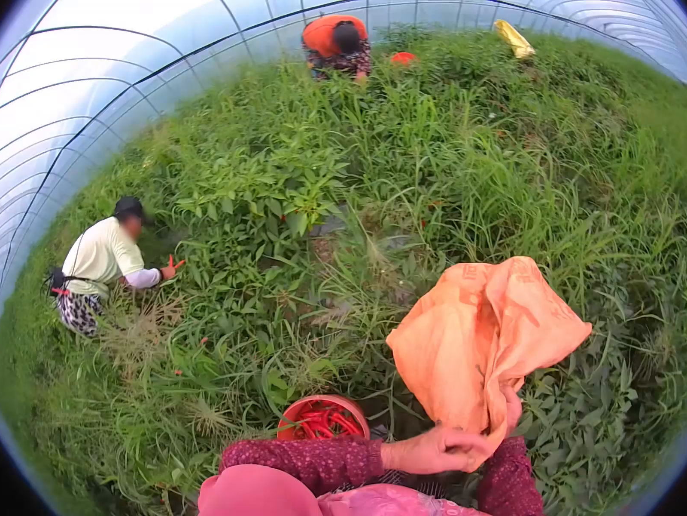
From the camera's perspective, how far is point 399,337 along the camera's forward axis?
19.43 inches

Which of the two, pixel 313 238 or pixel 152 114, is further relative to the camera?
pixel 152 114

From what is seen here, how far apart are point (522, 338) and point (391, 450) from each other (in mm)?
283

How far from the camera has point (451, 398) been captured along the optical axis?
13.53 inches

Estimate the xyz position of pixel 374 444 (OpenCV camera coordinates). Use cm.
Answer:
(3.9, 25.1, 28.9)

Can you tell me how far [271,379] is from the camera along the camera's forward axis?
0.816 m

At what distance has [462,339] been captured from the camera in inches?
16.48

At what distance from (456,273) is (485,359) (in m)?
0.373

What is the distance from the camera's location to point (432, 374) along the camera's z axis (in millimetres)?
391

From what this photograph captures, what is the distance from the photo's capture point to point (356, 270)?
3.157 feet

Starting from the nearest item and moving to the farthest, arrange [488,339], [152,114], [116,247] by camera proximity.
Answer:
[488,339] < [116,247] < [152,114]

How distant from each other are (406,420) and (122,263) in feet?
4.670

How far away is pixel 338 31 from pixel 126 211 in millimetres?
1759

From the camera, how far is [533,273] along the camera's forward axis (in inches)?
22.08

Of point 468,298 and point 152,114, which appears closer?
point 468,298

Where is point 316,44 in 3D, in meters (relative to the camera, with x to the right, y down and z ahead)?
(-0.224, -1.628, 1.534)

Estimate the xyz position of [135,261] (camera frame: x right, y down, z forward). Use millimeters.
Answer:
(-954, 32, 935)

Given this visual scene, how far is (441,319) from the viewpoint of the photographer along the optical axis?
45.5cm

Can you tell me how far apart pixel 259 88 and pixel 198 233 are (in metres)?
1.057

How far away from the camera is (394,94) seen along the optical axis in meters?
1.350

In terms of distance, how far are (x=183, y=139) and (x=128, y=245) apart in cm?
88.9

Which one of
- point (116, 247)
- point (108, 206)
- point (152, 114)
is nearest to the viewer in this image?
point (116, 247)
